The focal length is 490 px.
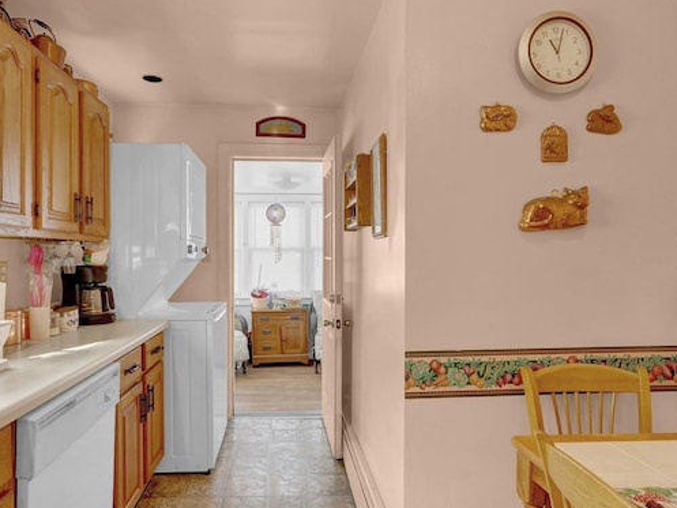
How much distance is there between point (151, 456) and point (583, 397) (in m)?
2.15

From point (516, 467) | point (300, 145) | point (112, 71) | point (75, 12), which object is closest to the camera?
point (516, 467)

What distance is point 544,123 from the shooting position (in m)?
1.84

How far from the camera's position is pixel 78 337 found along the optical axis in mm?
2350

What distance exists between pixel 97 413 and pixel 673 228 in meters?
2.28

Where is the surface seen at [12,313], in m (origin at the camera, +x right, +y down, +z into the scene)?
(-1.46, 0.27, 2.11)

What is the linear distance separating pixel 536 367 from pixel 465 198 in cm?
68

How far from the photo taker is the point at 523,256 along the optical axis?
184 cm

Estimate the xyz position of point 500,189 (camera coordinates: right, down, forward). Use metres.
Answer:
(0.59, -0.24, 1.82)

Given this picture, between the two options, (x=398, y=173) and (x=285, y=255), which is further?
(x=285, y=255)

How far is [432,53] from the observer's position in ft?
5.87

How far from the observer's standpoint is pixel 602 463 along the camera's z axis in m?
1.30

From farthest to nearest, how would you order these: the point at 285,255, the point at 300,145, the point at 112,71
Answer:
the point at 285,255
the point at 300,145
the point at 112,71

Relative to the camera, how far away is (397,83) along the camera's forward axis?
1.93 m

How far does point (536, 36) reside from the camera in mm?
1795

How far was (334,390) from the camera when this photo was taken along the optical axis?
10.2 ft

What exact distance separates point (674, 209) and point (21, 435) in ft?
7.70

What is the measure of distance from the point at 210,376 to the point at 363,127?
1.71 meters

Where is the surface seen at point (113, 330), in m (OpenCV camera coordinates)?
(-1.21, 0.41, 2.56)

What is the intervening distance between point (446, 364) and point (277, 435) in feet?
7.01

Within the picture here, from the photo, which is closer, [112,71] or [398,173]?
[398,173]

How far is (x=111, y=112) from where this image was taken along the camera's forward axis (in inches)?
143

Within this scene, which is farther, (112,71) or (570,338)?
(112,71)
